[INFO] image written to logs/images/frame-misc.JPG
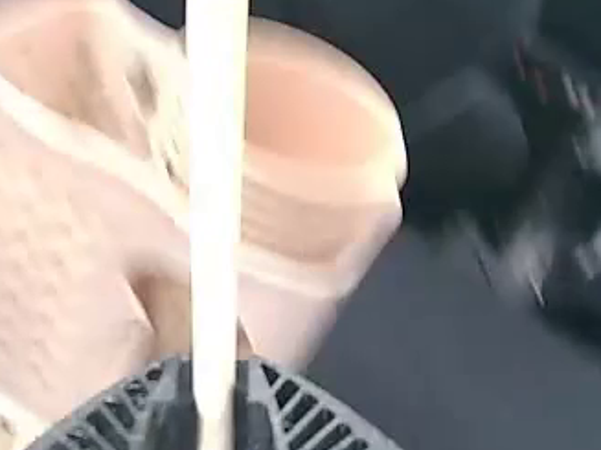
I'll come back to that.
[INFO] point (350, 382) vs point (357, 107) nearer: point (357, 107)
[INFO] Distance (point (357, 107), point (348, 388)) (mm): 176
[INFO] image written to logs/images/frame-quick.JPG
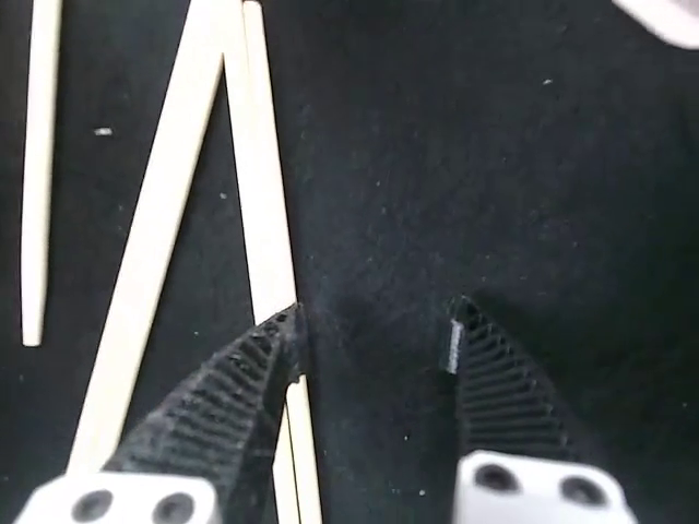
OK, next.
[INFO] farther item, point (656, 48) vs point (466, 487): point (656, 48)
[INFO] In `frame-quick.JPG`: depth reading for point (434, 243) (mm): 131
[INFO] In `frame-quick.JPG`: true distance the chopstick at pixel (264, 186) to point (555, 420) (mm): 87
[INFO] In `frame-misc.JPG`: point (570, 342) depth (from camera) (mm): 486
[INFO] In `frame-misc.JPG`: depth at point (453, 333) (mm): 454
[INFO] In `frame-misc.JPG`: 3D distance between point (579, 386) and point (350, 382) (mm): 142
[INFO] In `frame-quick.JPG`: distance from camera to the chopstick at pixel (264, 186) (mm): 131
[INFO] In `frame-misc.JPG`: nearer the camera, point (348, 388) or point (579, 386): point (348, 388)
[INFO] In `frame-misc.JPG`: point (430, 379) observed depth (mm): 427
